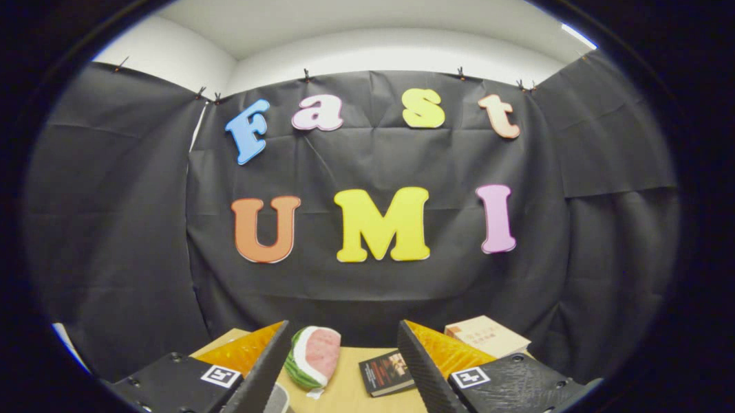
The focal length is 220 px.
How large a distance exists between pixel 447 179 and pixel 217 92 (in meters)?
1.558

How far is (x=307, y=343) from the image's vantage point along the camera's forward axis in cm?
48.7

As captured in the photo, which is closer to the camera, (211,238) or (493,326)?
(493,326)

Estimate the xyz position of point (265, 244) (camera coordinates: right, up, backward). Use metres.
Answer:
(-0.417, -0.177, -0.834)

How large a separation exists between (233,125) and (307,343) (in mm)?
1192

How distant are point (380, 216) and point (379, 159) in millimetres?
255

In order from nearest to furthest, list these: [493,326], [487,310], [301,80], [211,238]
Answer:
[493,326] → [487,310] → [211,238] → [301,80]

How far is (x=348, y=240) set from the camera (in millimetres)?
816

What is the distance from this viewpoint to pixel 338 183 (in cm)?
85.5

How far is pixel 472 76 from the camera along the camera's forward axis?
89.8 centimetres

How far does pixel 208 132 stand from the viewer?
93.4cm

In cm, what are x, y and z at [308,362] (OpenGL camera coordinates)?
(-14.5, -45.5, -41.3)

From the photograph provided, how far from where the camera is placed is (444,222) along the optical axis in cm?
80.5

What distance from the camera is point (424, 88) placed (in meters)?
0.903

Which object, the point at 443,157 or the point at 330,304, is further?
the point at 443,157

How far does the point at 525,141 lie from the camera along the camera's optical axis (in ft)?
2.675

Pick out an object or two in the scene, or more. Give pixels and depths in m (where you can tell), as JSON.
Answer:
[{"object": "toy watermelon slice", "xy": [314, 357], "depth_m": 0.439}, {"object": "dark book", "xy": [387, 372], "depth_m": 0.429}, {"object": "black cloth wall", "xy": [382, 290], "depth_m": 0.767}, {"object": "tan cardboard box", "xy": [486, 335], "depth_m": 0.471}, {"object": "wooden table", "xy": [341, 406]}]

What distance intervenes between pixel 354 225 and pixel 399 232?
169 millimetres
